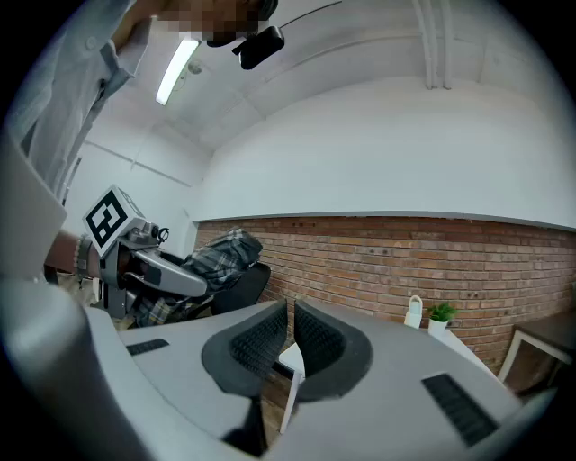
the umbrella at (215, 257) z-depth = 6.8 in
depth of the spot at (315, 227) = 46.6 in
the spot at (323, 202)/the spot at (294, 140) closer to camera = the spot at (323, 202)
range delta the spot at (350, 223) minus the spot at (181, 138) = -63.4 in
